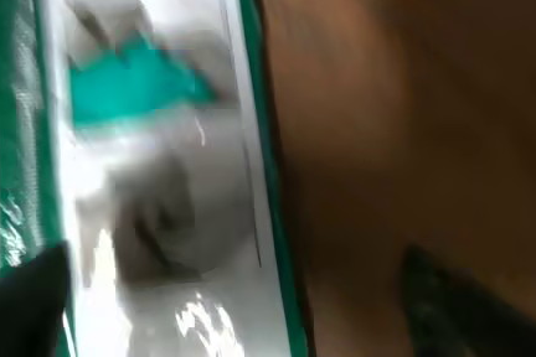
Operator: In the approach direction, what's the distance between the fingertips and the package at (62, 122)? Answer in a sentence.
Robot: Measured along the approach axis, the fingertips are short of the package at (62, 122) by 4.5 centimeters.
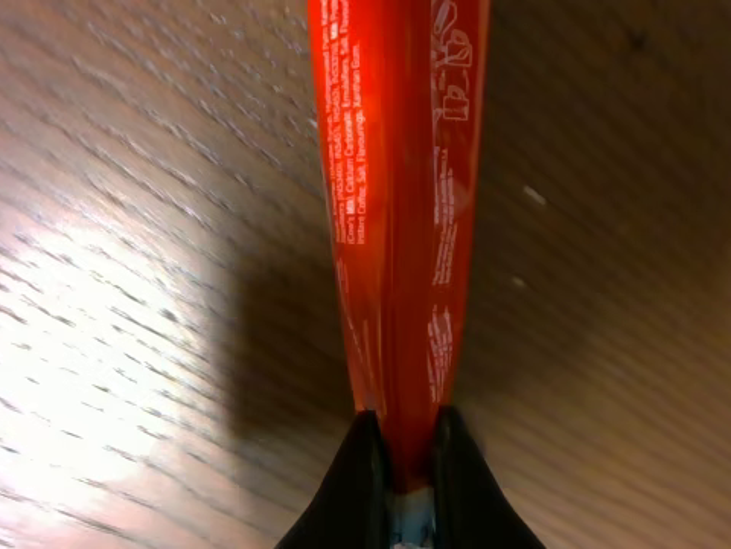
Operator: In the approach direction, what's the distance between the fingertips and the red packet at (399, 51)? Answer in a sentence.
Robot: Measured along the approach axis, the fingertips are short of the red packet at (399, 51) by 0.6 centimeters.
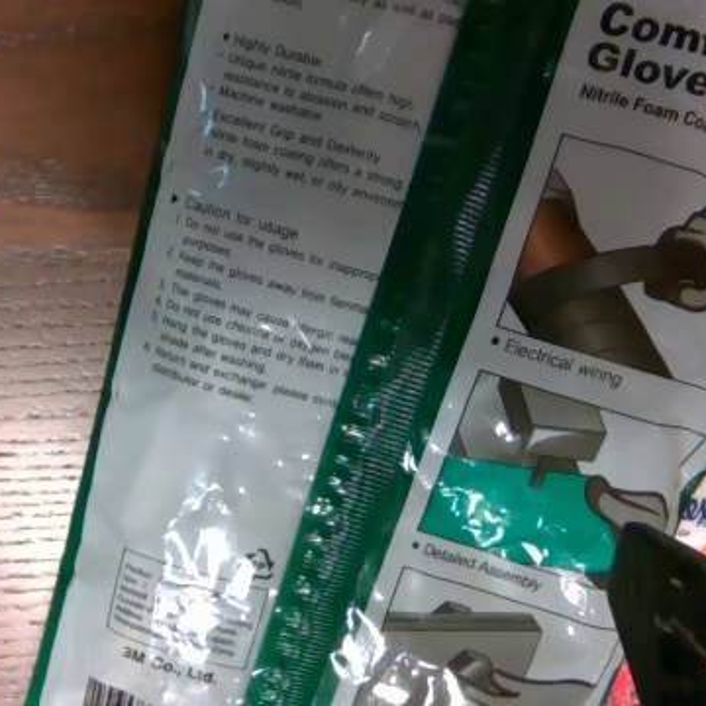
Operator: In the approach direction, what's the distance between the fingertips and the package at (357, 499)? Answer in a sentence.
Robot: Measured along the approach axis, the fingertips are short of the package at (357, 499) by 3.9 centimeters.
